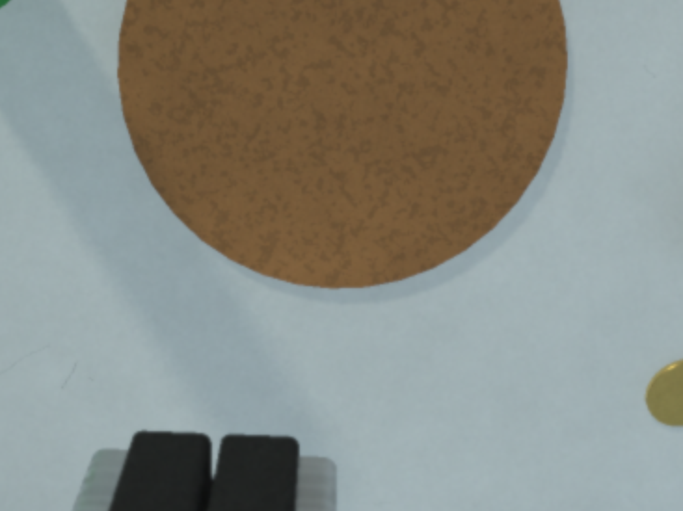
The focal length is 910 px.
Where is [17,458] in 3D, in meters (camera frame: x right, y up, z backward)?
(-0.092, -0.057, -0.252)

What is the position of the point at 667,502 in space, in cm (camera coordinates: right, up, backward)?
(9.9, -7.5, -26.9)

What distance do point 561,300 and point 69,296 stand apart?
128 mm

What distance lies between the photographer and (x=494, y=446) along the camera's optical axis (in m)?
0.257

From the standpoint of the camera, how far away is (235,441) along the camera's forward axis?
0.093 m

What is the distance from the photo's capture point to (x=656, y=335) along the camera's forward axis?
244mm

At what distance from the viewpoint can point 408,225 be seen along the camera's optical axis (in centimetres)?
22.3

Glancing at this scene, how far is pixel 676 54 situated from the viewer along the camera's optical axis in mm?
213

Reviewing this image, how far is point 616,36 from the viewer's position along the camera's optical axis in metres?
0.211

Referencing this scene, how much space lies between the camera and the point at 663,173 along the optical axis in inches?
8.86

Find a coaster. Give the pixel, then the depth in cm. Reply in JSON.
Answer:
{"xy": [341, 73], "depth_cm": 20.7}

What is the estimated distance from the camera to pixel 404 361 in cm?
24.4
